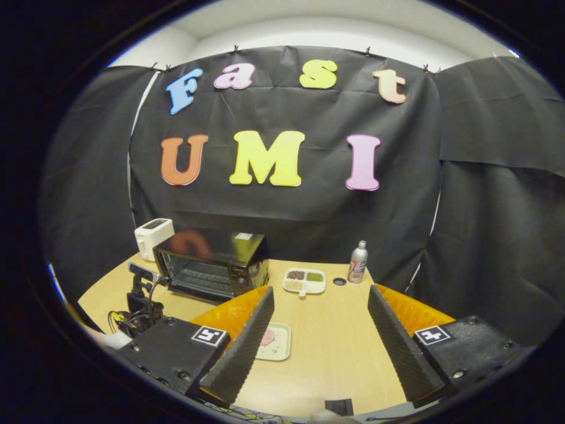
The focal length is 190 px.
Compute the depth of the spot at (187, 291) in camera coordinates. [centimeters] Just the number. 51.9
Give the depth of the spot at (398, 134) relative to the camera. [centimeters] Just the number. 70.0
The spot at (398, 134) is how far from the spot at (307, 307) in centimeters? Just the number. 92.2
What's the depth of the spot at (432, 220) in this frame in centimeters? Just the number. 73.4
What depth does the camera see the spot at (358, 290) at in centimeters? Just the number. 58.4
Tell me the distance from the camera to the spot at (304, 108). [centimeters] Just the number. 78.6
